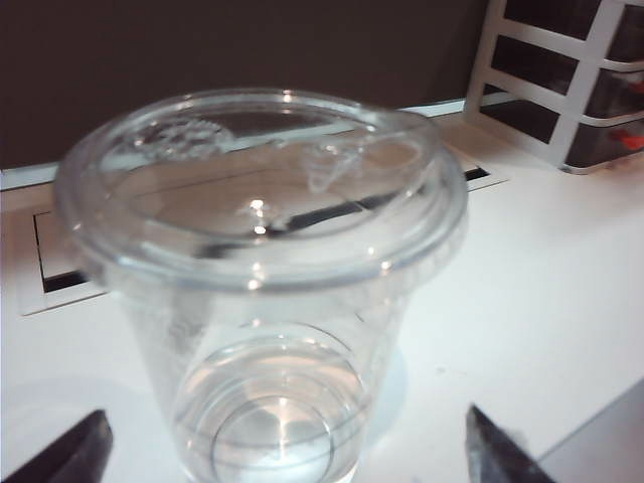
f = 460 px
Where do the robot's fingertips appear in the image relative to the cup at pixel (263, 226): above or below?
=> below
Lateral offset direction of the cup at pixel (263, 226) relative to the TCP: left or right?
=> left
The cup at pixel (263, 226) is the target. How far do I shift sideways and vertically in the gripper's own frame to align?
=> 4.3 cm left, 7.5 cm down
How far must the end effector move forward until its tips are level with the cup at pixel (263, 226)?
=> 23.7 cm
